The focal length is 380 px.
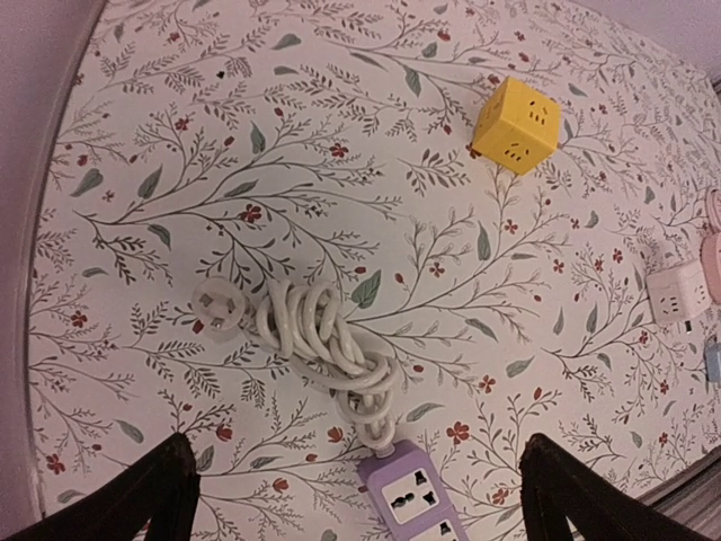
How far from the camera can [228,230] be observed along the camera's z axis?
28.2 centimetres

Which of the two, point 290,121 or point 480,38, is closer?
point 290,121

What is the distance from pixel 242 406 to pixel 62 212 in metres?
0.22

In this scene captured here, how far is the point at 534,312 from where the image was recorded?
315mm

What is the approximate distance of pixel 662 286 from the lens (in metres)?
0.32

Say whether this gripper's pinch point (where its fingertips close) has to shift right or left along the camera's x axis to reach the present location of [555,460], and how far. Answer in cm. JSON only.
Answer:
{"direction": "right", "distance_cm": 4.8}

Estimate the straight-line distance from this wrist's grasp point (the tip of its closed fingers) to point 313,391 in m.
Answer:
0.18

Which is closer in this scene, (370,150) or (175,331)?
(175,331)

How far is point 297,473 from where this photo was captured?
0.25 m

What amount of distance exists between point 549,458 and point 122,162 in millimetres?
343

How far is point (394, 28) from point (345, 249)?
0.835ft

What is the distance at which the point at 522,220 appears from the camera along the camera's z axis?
0.33 m

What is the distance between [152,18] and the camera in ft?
1.02

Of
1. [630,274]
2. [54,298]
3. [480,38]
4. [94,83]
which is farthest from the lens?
[480,38]

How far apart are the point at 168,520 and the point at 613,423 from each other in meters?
0.40

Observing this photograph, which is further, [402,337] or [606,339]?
[606,339]

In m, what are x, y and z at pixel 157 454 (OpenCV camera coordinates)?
(-0.049, 0.046, 0.077)

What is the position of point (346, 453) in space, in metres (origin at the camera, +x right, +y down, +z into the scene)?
(-0.008, 0.140, 0.262)

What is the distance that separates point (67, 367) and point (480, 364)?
333mm

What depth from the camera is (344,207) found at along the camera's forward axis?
0.30 m

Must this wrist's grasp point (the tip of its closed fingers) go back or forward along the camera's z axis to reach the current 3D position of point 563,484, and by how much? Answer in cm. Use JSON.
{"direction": "back", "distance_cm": 2.3}

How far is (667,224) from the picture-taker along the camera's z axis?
0.38 m

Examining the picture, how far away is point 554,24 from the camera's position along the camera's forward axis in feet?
1.39

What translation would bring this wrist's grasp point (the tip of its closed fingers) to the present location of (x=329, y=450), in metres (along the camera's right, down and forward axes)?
(-0.021, 0.084, 0.168)

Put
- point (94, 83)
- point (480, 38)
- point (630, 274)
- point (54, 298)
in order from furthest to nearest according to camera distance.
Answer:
1. point (480, 38)
2. point (630, 274)
3. point (94, 83)
4. point (54, 298)

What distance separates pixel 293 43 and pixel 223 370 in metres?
0.30

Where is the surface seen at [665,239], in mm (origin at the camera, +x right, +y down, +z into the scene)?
(387, -32, 375)
